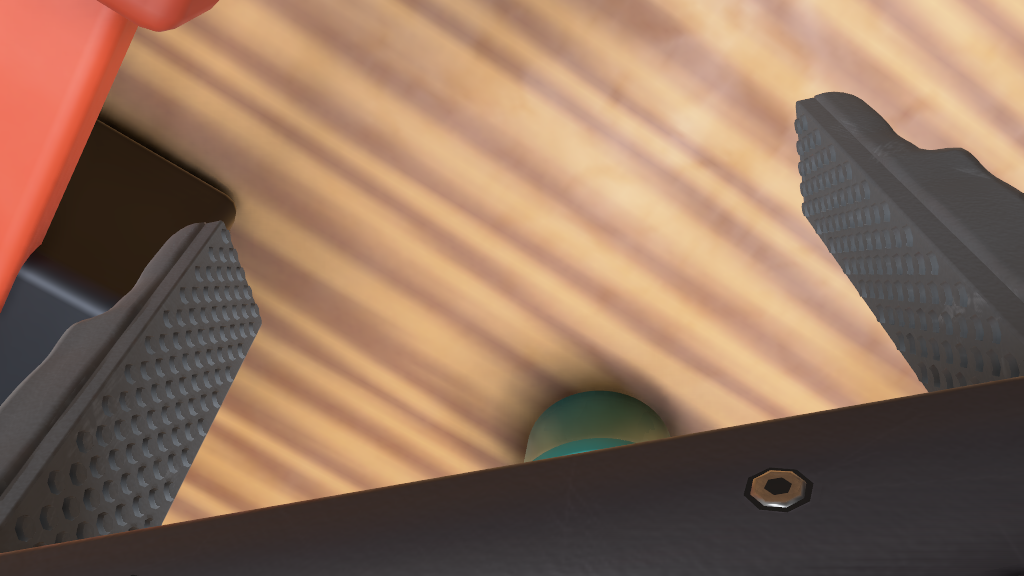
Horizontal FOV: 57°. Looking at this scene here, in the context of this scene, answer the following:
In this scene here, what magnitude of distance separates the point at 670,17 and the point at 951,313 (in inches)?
9.98

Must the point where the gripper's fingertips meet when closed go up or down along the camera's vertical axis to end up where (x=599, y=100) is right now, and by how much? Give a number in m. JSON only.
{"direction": "up", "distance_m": 0.058}

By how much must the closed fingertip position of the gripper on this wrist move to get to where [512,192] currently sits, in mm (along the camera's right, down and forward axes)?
(0, -25, 195)

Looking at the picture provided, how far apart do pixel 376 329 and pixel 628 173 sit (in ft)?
0.424

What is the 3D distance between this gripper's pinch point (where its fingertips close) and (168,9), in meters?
0.114

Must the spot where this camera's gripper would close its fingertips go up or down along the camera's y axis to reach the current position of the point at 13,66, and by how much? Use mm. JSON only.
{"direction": "up", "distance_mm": 46}

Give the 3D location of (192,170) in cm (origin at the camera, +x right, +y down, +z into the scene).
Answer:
(-13.0, -4.8, 38.5)

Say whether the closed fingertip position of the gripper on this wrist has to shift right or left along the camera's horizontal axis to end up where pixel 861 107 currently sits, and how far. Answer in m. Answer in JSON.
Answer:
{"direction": "right", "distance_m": 0.060}

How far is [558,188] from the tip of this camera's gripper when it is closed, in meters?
0.196

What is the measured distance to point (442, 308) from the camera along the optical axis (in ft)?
1.335

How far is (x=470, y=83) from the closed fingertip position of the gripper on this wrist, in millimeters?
188

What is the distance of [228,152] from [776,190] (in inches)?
8.64

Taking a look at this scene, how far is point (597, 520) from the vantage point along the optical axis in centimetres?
6.9

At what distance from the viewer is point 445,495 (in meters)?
0.075

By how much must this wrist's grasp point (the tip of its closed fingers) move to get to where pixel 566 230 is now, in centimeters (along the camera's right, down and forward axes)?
(2.2, -1.0, 20.2)

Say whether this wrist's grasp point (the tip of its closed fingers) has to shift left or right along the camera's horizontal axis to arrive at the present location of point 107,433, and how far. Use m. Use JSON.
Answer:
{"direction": "left", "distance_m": 0.056}

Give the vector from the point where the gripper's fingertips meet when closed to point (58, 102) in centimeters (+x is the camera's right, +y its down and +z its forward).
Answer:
(-12.4, -3.7, 7.3)

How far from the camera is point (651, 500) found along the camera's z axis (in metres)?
0.070

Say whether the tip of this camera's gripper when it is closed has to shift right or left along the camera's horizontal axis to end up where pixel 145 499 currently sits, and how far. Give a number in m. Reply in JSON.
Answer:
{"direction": "left", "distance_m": 0.054}

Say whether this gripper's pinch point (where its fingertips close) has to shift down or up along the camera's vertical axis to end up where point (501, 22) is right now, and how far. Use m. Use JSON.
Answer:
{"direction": "up", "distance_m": 0.085}
